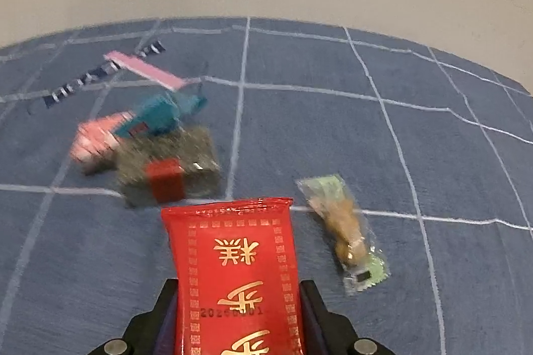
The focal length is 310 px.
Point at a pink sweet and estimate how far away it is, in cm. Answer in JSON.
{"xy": [95, 139], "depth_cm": 18.4}
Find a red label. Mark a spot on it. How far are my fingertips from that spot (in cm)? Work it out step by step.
Where the fingertips would meet: pixel (242, 294), depth ≈ 12.9 cm
Red label: pixel (169, 171), depth ≈ 16.5 cm
Forward = object depth - fingertip depth = 16.5 - 12.9 = 3.6 cm
Right of the fingertips ≈ -3.9 cm
Down from the fingertips ≈ -5.6 cm
Straight-line distance = √(forward² + right² + down²) = √(3.6² + (-3.9)² + (-5.6)²) = 7.7 cm
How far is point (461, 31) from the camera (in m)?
0.305
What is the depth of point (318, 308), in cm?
9.5
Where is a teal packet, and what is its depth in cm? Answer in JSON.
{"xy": [161, 114], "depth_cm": 17.1}
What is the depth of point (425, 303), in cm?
14.6
